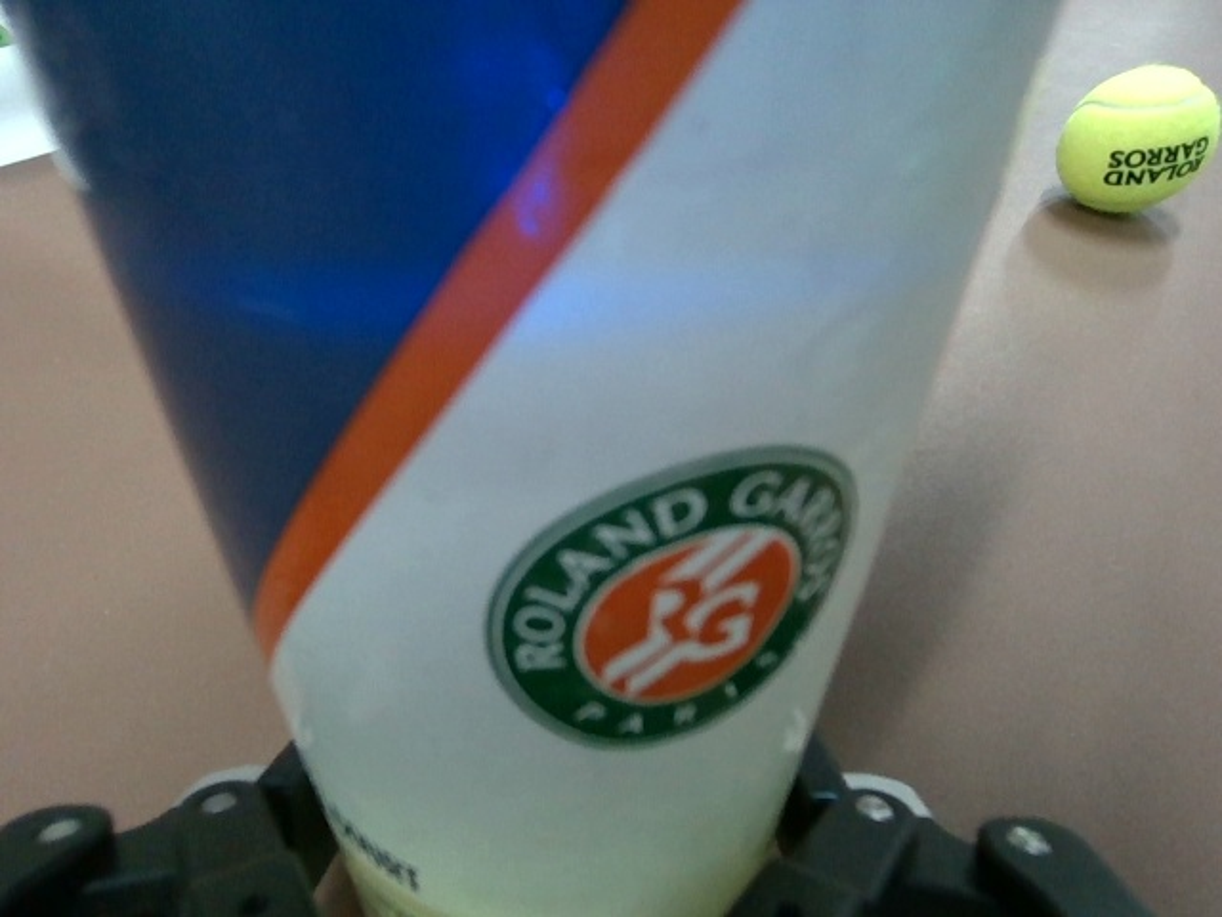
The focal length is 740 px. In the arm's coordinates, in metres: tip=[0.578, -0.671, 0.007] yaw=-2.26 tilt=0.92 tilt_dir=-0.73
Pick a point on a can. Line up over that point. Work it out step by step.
Can: pixel (575, 480)
Going straight down, the gripper lands at: (570, 762)
Gap right in the image ≈ 0.002 m
Gap up in the image ≈ -0.032 m (measured in the arm's xy plane; from this camera angle, the point appears above the landing spot)
Image right, in the arm's axes = (cos(yaw), sin(yaw)) = (cos(-2.26), sin(-2.26)) = (-0.636, -0.772)
Image up, in the arm's axes = (-sin(yaw), cos(yaw)) = (0.772, -0.636)
Move = gap right * image right + gap up * image up = 0.002 * (-0.636, -0.772) + (-0.032) * (0.772, -0.636) = (-0.026, 0.019) m
New position = tip + move = (0.578, -0.671) + (-0.026, 0.019) = (0.552, -0.652) m
Length of the move = sqrt((-0.026)^2 + 0.019^2) = 0.032 m
Lined up to begin with (within 0.02 m)? 0.032 >= 0.02, so no
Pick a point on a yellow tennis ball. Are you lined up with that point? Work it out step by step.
Yellow tennis ball: pixel (1140, 140)
Going straight down, the gripper lands at: (570, 762)
Gap right in the image ≈ 0.261 m
Gap up in the image ≈ 0.281 m
Image right, in the arm's axes = (cos(yaw), sin(yaw)) = (cos(-2.26), sin(-2.26)) = (-0.636, -0.772)
Image up, in the arm's axes = (-sin(yaw), cos(yaw)) = (0.772, -0.636)
Move = gap right * image right + gap up * image up = 0.261 * (-0.636, -0.772) + 0.281 * (0.772, -0.636) = (0.051, -0.380) m
New position = tip + move = (0.578, -0.671) + (0.051, -0.380) = (0.629, -1.051) m
Length of the move = sqrt(0.051^2 + (-0.380)^2) = 0.383 m
Lined up (within 0.02 m)? 0.383 >= 0.02, so no
